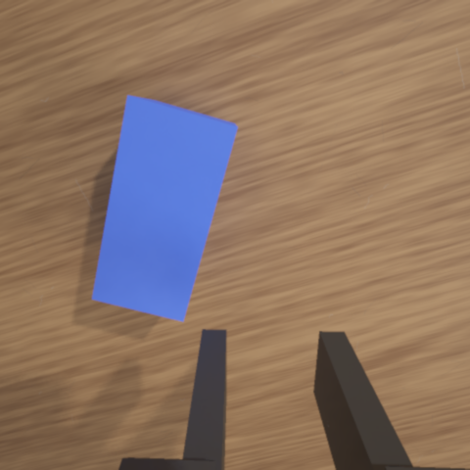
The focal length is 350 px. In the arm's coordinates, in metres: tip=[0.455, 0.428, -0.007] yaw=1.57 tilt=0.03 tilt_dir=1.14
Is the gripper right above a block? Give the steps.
Block: at (161, 206)
Going straight down, the gripper lands at: (253, 265)
Gap right in the image ~ -0.039 m
Gap up in the image ~ 0.044 m
Image right, in the arm's axes = (cos(yaw), sin(yaw)) = (cos(1.57), sin(1.57)) = (0.001, 1.000)
Image up, in the arm's axes = (-sin(yaw), cos(yaw)) = (-1.000, 0.001)
Move = gap right * image right + gap up * image up = -0.039 * (0.001, 1.000) + 0.044 * (-1.000, 0.001) = (-0.044, -0.039) m
Goal = tip + move = (0.455, 0.428) + (-0.044, -0.039) = (0.411, 0.389) m
Distance to move = sqrt((-0.044)**2 + (-0.039)**2) = 0.059 m
Lined up (within 0.02 m)? 0.059 >= 0.02, so no
